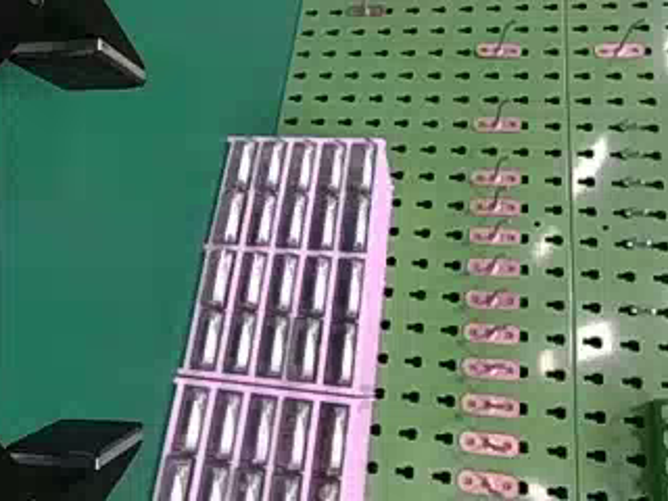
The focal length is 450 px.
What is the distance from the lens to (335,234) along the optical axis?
1.866ft

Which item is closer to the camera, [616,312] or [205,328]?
[205,328]

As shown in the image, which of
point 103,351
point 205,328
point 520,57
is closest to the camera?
point 103,351

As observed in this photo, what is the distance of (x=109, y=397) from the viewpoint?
457mm

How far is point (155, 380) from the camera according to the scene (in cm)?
52.0

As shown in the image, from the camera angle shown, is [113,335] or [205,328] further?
[205,328]

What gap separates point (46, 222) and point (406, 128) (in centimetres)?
56.4

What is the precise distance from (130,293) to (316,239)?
22.0cm

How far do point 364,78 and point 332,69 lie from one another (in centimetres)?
6.3

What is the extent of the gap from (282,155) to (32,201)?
12.56 inches

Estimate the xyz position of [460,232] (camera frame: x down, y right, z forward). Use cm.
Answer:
(-2.8, 20.1, 70.4)

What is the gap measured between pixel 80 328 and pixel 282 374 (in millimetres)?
215

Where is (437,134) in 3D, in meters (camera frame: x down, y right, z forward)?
(-0.196, 0.175, 0.754)

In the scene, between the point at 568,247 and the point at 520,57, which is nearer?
the point at 568,247

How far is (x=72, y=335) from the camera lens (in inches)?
16.11

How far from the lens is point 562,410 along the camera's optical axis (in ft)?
1.95

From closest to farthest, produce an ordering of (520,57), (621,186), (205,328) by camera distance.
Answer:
(205,328) → (621,186) → (520,57)

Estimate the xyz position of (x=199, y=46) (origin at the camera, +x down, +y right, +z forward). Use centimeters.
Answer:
(-24.4, -16.0, 55.1)

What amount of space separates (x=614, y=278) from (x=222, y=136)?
591mm

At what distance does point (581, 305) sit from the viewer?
62.2 centimetres

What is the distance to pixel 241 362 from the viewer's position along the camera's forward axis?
0.54m

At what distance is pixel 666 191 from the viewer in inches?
25.46

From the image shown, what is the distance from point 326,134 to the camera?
0.80 metres
